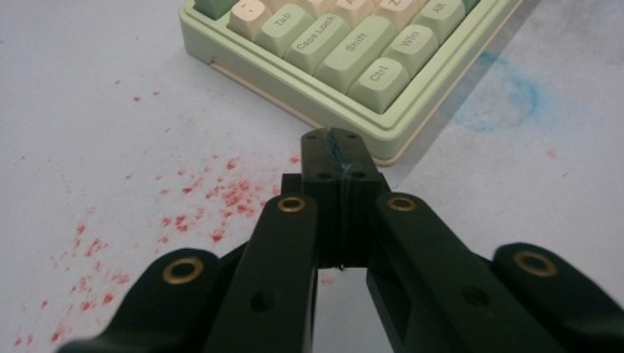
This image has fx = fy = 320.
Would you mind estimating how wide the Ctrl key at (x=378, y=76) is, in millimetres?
about 16 millimetres

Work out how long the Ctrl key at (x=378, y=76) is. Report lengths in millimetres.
about 22 millimetres

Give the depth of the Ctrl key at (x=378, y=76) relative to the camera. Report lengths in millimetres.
about 132 millimetres

